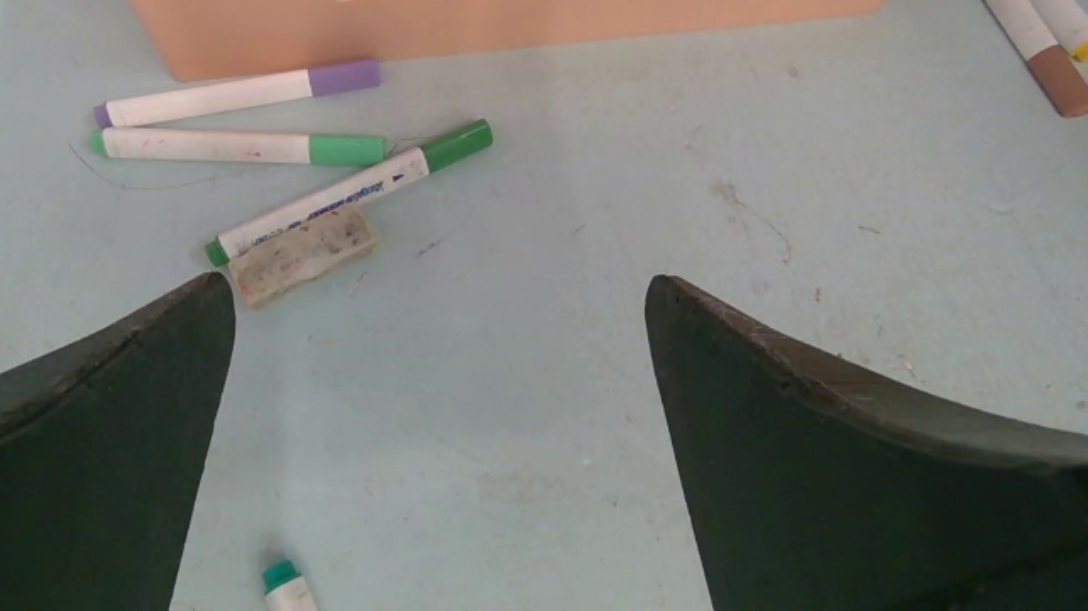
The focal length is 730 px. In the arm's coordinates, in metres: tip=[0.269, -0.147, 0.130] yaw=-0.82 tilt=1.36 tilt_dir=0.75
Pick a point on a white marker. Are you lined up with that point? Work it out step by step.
White marker: pixel (202, 100)
Going straight down, the gripper lands at: (441, 418)
Error right in the image ≈ -0.100 m
Error up in the image ≈ 0.130 m
Image right, in the arm's axes = (cos(yaw), sin(yaw)) = (cos(-0.82), sin(-0.82)) = (0.682, -0.731)
Image up, in the arm's axes = (-sin(yaw), cos(yaw)) = (0.731, 0.682)
Move = error right × image right + error up × image up = -0.100 × (0.682, -0.731) + 0.130 × (0.731, 0.682) = (0.027, 0.162) m
Goal = tip + move = (0.269, -0.147) + (0.027, 0.162) = (0.296, 0.015) m
Length of the move = √(0.027² + 0.162²) = 0.164 m
Lined up (within 0.02 m)? 0.164 ≥ 0.02, so no
